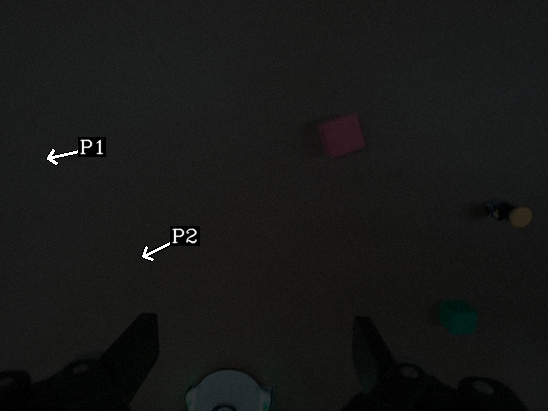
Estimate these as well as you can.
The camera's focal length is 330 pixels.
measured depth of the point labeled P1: 605 mm
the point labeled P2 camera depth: 661 mm
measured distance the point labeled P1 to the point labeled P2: 250 mm
